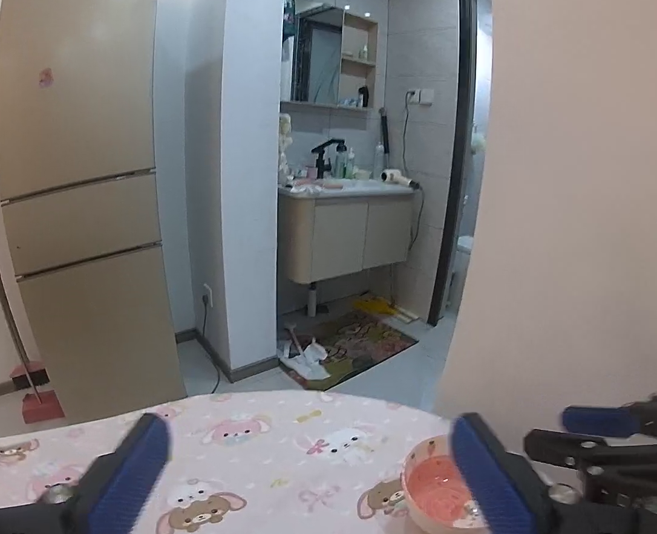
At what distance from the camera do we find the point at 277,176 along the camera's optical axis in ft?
4.659

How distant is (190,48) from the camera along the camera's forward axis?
1364 mm

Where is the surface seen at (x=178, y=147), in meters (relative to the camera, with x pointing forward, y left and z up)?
(1.562, 0.681, 0.570)

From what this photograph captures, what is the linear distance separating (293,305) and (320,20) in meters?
1.674

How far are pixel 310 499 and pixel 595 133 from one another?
1.803 ft

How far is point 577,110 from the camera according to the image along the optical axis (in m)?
0.373

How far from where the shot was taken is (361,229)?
5.828 ft

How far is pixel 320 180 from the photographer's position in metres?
1.819

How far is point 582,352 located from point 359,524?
14.69 inches

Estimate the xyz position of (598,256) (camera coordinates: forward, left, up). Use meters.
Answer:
(0.390, -0.350, 0.026)

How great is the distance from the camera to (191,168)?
1.531m

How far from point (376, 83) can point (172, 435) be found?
217.6 cm

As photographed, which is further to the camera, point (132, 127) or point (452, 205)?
point (452, 205)

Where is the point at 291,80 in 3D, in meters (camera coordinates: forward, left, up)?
(1.745, 0.175, 0.971)

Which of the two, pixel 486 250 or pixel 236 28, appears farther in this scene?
pixel 236 28

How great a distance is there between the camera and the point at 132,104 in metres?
0.945

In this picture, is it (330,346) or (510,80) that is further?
(330,346)

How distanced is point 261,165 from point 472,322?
1.042 meters

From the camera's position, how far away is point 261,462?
1.224ft

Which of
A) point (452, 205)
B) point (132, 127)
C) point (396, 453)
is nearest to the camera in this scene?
point (396, 453)

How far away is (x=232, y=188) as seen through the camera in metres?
1.328

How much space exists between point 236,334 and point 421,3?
6.961 feet

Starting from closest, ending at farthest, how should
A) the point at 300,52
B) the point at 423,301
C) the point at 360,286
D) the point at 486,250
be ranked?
1. the point at 486,250
2. the point at 300,52
3. the point at 423,301
4. the point at 360,286
